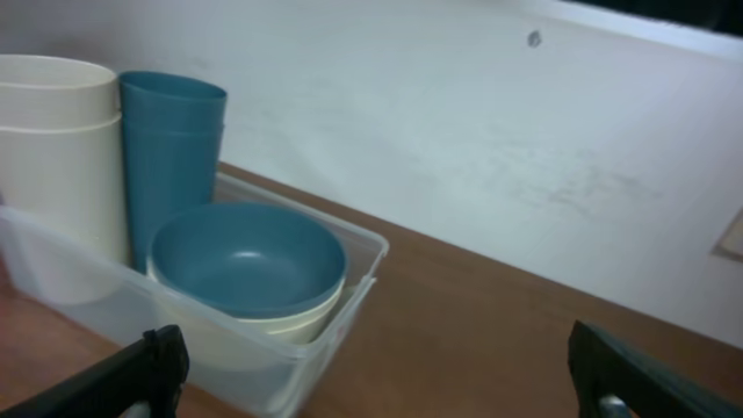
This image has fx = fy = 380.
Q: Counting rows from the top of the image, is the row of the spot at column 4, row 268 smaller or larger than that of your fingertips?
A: Smaller.
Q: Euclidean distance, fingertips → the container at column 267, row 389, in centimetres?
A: ~21.5 centimeters.
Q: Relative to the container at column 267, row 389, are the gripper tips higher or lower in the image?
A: Higher.
